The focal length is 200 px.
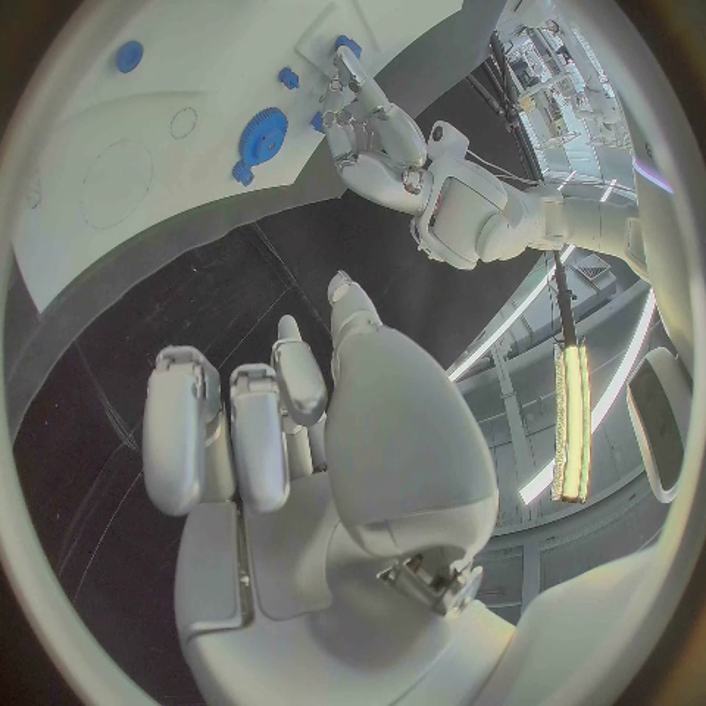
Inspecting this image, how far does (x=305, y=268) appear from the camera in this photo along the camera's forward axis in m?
0.902

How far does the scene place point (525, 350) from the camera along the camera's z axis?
231.7 centimetres

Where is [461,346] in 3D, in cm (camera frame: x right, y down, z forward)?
(79.6, -3.6, 124.3)

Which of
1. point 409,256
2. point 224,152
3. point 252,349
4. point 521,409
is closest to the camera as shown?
point 224,152

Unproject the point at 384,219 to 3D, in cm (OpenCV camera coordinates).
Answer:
(18.6, -51.6, 87.2)

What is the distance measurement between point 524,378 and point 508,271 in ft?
6.740

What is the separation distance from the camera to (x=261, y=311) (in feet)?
2.575

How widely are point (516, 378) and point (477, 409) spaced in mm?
759

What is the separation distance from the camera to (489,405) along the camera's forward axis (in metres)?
2.383

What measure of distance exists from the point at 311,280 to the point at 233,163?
0.765 meters

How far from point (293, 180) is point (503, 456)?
3260 millimetres

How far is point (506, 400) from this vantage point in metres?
2.013

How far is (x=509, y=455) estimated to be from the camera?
6.793 ft

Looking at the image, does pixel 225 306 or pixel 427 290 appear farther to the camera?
pixel 427 290

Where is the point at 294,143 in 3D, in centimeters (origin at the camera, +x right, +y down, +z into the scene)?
(-7.7, -25.4, 23.1)

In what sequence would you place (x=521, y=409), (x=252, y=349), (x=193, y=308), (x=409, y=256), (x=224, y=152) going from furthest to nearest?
(x=521, y=409) → (x=409, y=256) → (x=252, y=349) → (x=193, y=308) → (x=224, y=152)

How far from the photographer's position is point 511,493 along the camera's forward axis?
1784mm

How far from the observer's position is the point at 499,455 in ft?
7.165

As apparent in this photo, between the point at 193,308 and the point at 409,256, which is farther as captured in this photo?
the point at 409,256

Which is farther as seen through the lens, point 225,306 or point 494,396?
point 494,396

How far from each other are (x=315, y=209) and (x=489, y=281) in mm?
1120

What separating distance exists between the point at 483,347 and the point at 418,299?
1857 mm

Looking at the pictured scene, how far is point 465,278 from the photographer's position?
41.56 inches
